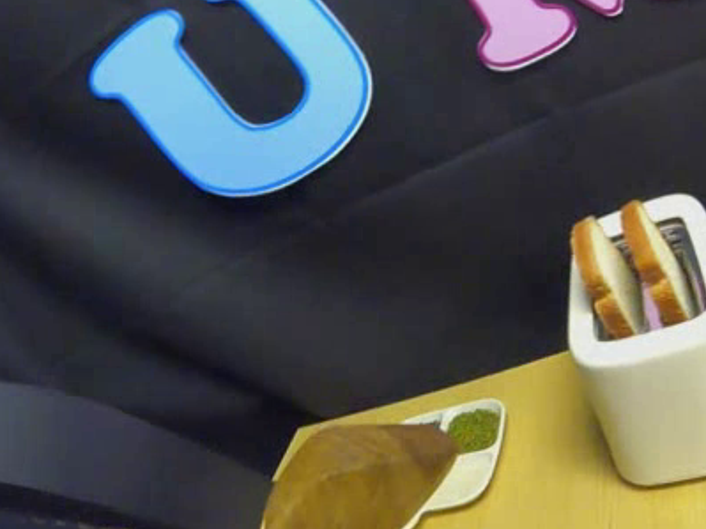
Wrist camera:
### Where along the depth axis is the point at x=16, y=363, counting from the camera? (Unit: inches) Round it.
30 in.

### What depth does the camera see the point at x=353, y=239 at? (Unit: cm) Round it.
71 cm.

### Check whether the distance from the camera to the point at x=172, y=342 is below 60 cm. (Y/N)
N.

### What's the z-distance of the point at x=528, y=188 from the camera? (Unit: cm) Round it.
65 cm.

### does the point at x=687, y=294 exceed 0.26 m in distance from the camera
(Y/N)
Y.

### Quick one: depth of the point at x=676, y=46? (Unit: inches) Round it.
21 in.

